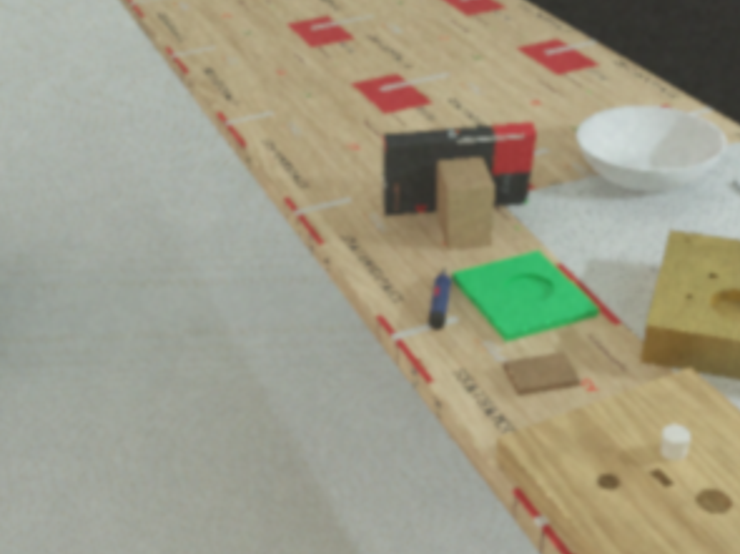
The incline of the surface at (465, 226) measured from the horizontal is 90 degrees.
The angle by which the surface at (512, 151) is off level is 78 degrees.
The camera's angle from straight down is 56 degrees.
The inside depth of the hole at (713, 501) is 0.5in.
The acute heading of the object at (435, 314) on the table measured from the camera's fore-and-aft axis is 9 degrees.
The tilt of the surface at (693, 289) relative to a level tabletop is 1 degree.
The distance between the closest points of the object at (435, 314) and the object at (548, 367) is 3.0in.
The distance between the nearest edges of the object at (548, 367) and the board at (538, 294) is 1.4in.
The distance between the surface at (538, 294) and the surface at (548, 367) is 4.7in.
